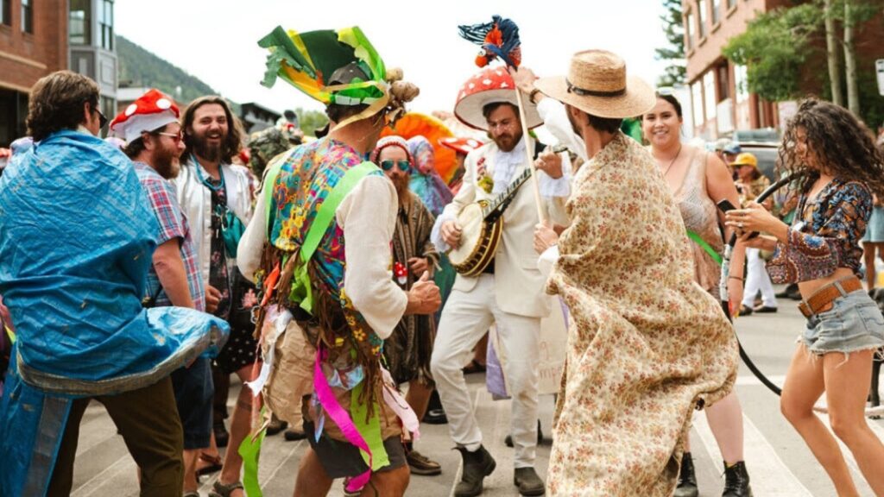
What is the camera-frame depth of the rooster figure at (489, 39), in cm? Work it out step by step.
Opposite edges: (459, 34), (519, 34)
Real size across the view ≈ 28.2 cm
Size in pixels = 519 − 459 = 60 px
Focal length ≈ 980 px
Depth = focal length × real size ÷ size in pixels = 980 × 28.2 ÷ 60 = 460.6 cm
